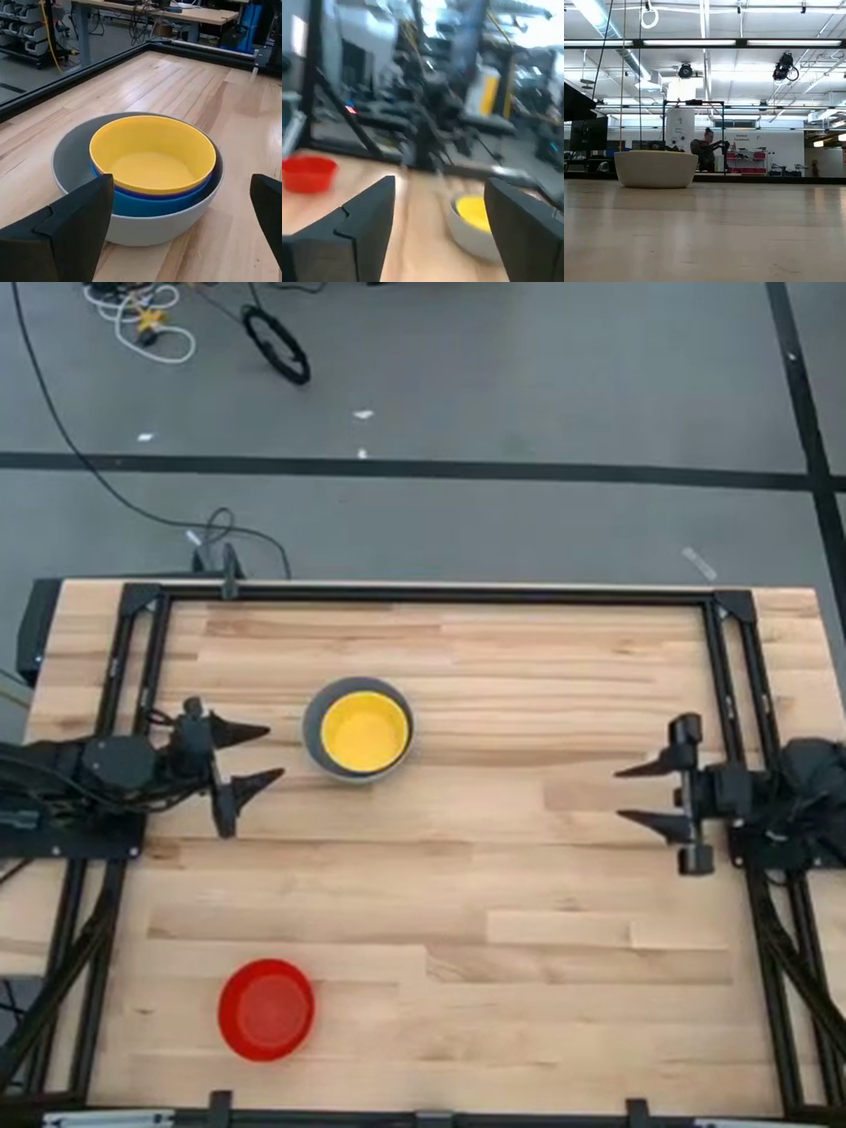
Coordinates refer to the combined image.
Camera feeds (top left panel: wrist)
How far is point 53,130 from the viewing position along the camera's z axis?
1.223ft

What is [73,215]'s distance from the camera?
7.1 centimetres

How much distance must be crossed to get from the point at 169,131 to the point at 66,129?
16.7cm

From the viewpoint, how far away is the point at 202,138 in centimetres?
25.3

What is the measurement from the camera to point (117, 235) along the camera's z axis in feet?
0.657

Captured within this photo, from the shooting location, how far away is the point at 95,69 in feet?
1.861

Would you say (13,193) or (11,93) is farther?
(11,93)

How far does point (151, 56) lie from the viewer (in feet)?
2.325

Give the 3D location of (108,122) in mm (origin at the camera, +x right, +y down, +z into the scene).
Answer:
(-36, -21, 292)

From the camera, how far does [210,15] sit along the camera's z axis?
7.202ft

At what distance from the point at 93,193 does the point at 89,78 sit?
0.493 meters

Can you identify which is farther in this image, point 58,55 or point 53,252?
point 58,55

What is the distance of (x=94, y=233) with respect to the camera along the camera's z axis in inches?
3.39

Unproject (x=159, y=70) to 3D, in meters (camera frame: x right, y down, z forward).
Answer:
(0.046, -0.173, 0.619)

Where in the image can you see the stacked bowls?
(139, 176)

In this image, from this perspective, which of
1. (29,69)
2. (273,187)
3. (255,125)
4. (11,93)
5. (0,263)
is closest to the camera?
(0,263)

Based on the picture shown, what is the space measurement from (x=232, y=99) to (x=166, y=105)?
0.468 feet

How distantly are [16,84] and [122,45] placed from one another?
1631 millimetres
